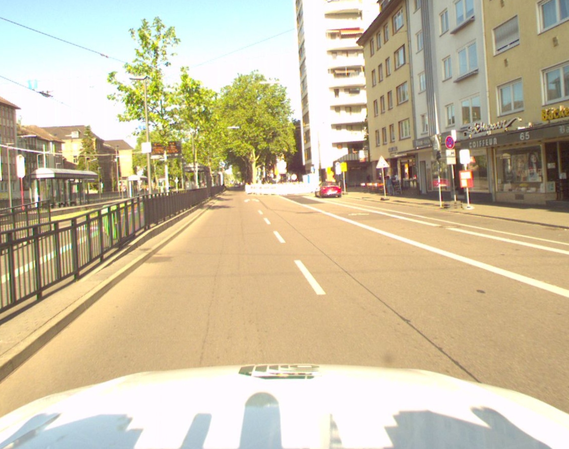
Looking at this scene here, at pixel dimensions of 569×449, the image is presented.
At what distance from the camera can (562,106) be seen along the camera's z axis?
55.5 ft

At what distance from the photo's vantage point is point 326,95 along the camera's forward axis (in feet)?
238

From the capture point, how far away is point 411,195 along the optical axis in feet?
117

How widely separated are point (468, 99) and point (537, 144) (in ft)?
21.6

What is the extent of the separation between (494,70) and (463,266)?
60.2 ft

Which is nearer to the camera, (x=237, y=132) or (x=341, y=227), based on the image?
(x=341, y=227)

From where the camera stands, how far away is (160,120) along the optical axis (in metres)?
19.0

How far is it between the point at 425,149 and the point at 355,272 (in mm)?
22733

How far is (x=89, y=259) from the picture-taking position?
27.7 ft

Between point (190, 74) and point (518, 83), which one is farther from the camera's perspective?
point (518, 83)

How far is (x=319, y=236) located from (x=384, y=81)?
1210 inches

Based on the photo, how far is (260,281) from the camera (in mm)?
7787

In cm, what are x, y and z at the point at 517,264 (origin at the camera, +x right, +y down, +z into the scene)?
(403, 66, 875)

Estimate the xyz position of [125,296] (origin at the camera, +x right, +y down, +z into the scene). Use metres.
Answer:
(-2.21, 0.98, 6.91)

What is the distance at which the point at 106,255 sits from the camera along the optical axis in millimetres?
9742

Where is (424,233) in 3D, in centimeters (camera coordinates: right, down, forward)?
(391, 24, 1403)

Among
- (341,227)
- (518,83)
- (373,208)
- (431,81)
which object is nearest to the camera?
(341,227)

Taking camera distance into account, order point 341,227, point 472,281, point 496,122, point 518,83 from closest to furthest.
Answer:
point 472,281
point 341,227
point 518,83
point 496,122

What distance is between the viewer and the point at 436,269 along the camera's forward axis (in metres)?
8.45

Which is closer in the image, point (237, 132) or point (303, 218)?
point (303, 218)

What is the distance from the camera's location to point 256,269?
886 cm

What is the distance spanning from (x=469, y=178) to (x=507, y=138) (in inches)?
93.8

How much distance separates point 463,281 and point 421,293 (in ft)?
3.63
